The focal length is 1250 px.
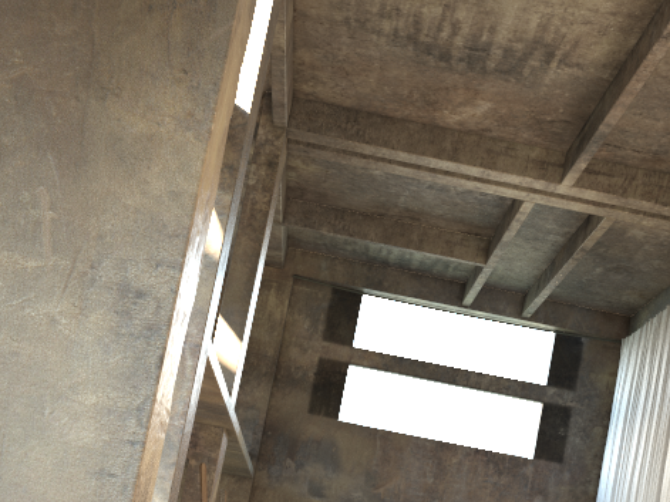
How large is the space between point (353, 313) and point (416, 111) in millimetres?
9972

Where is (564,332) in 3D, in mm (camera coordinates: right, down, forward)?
(5456, 1925, 29803)

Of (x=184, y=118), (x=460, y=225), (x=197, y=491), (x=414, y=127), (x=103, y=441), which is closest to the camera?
(x=103, y=441)

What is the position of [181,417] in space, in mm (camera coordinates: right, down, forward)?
(-1513, 1628, 12230)

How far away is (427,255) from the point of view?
85.7 feet

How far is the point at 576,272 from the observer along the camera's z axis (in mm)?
27080

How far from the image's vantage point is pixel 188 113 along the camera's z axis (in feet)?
18.9

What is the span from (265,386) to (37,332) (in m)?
23.6

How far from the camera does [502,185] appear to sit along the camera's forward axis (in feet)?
70.2

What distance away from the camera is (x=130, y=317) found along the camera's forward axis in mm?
5506

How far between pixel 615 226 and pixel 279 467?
983 cm

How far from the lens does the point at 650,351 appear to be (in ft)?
86.1

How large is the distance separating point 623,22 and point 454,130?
4.89 meters

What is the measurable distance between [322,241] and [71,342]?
76.2 ft

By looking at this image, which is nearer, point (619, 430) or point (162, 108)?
point (162, 108)

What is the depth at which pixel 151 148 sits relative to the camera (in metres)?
5.71

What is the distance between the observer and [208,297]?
12553 millimetres

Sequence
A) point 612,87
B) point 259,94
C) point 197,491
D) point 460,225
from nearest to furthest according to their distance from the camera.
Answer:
1. point 259,94
2. point 612,87
3. point 197,491
4. point 460,225

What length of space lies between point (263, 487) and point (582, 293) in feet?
28.0

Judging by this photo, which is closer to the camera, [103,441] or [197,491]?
[103,441]

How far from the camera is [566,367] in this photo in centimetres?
2958

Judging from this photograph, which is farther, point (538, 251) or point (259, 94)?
point (538, 251)

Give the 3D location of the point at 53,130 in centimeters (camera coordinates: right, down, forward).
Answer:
(-124, -52, 571)
